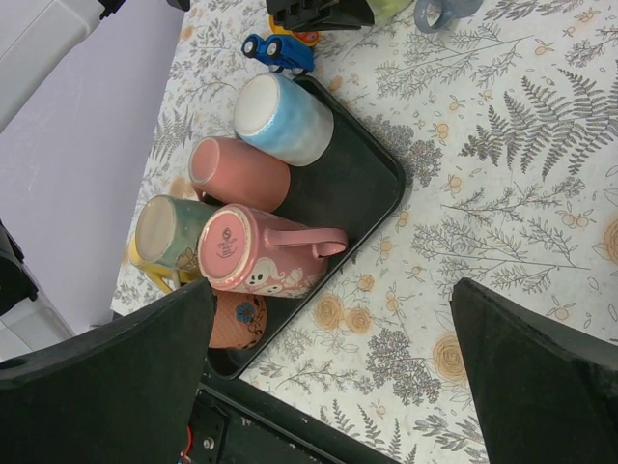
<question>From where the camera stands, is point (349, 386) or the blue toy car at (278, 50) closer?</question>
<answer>point (349, 386)</answer>
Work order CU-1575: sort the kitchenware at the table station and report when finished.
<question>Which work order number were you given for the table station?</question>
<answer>CU-1575</answer>
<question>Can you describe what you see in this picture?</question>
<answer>Several colourful mugs lie in a black tray on a surface with a floral and fern pattern, with a blue toy vehicle nearby and dark gripper fingers at the edges of the view.</answer>
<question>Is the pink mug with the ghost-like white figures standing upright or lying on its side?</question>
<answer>Lying on its side</answer>
